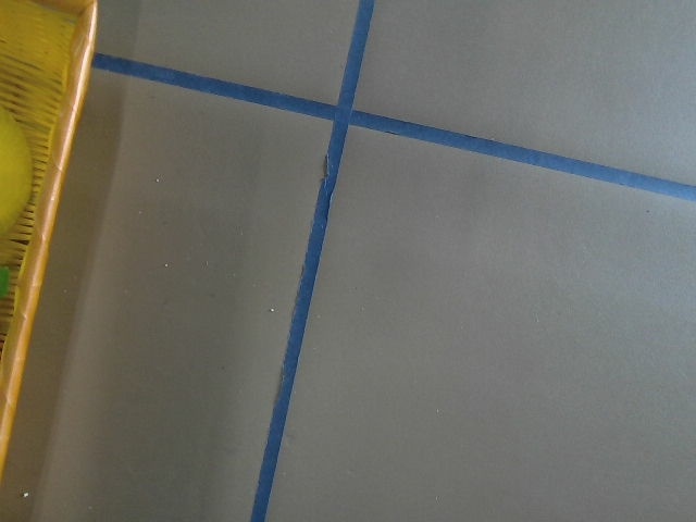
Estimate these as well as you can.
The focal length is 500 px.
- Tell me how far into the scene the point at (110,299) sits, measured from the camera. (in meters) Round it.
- It's roughly 0.34 meters from the lens.
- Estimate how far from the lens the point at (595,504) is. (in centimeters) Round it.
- 36 centimeters from the camera.
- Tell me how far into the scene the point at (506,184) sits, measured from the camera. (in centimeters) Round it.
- It's 35 centimeters away.
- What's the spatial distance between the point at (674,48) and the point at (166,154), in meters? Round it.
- 0.36 meters
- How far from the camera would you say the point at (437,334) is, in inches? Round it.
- It's about 14 inches away.
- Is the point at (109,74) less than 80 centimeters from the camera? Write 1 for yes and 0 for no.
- 1
